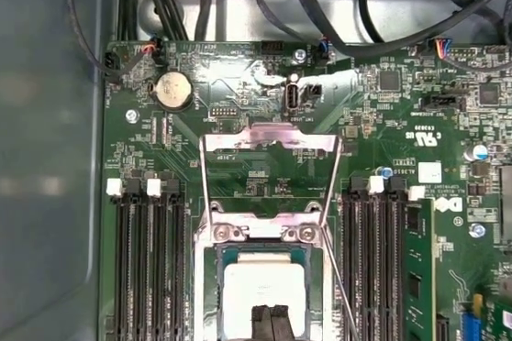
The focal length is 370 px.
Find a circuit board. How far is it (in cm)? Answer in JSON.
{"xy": [419, 244], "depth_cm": 18.2}
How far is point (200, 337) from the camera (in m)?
0.197
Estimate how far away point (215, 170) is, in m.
0.204
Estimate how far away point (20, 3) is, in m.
0.131
